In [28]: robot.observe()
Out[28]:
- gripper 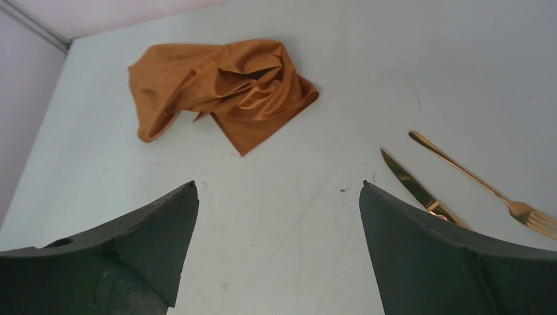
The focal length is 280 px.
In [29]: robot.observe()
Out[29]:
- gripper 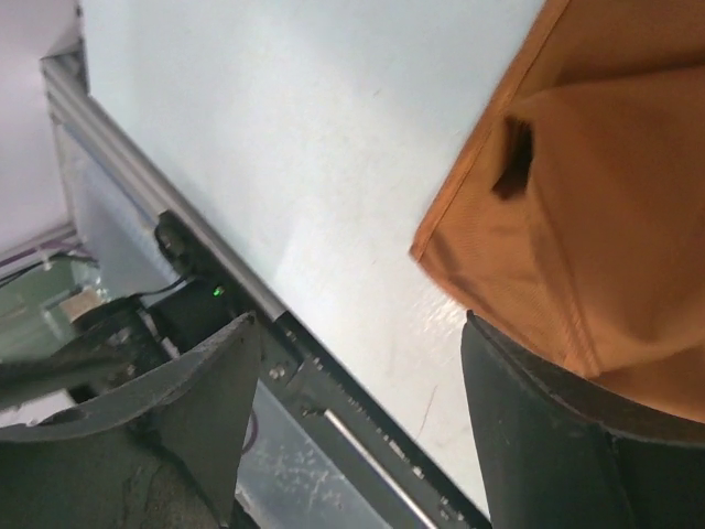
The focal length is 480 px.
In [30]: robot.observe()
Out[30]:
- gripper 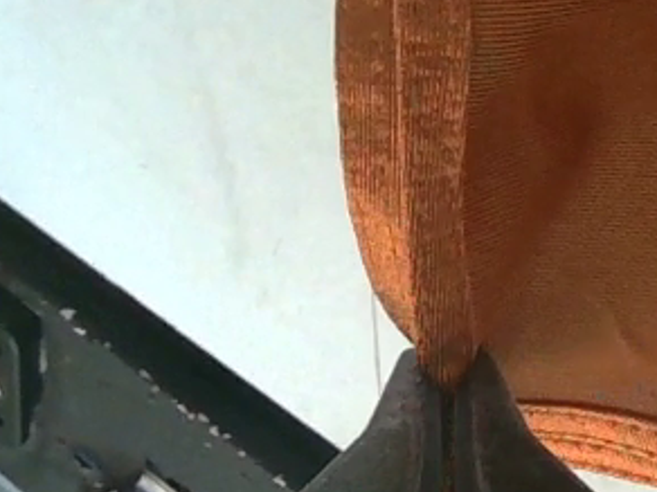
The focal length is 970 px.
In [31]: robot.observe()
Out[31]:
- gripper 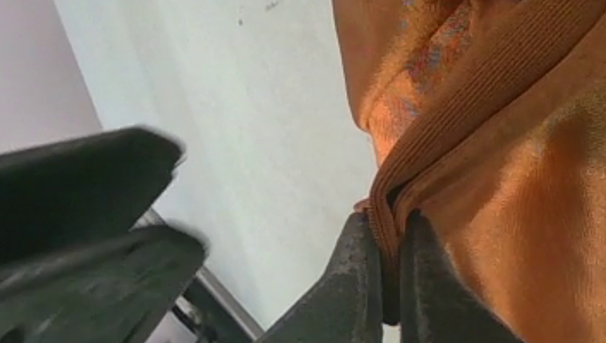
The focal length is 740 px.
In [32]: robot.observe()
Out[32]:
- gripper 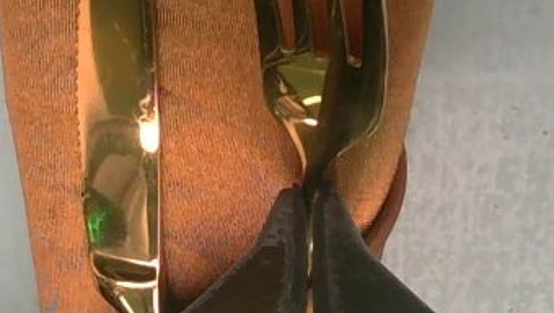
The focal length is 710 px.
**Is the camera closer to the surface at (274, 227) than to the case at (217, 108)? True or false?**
True

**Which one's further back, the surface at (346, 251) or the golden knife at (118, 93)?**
The golden knife at (118, 93)

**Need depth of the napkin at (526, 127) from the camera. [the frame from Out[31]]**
~12.5 cm

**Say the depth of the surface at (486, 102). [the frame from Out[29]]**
~20.4 cm

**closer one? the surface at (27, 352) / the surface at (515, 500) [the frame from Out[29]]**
The surface at (515, 500)

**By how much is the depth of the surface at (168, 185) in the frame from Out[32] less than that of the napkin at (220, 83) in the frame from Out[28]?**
33.0 cm

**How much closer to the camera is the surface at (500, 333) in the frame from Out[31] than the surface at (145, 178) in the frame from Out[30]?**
15.0 cm

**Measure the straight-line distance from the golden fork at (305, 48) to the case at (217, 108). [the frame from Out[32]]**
~2.6 cm

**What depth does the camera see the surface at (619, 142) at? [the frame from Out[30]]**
~14.3 cm

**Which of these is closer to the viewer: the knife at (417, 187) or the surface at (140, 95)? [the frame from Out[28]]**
The knife at (417, 187)

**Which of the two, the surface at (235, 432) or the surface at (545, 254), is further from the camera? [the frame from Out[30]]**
The surface at (235, 432)

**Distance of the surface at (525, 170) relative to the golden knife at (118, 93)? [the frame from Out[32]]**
~9.4 cm

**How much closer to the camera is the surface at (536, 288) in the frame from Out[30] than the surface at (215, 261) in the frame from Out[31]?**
36.7 cm

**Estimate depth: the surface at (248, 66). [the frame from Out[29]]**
~29.4 cm

